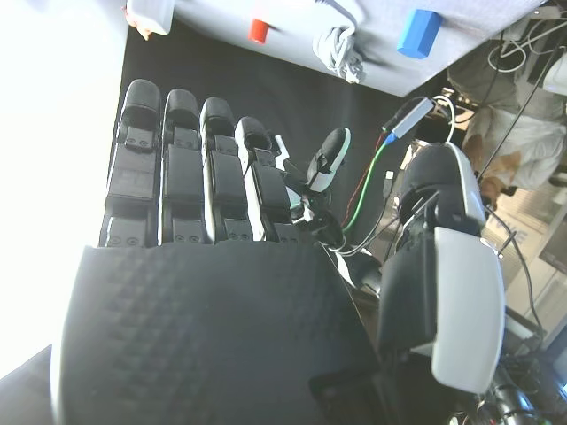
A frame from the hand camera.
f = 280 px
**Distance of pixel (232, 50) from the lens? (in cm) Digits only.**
69.7

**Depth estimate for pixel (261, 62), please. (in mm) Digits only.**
721

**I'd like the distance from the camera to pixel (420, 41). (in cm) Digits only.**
27.0

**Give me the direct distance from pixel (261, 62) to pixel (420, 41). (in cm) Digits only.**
54.9

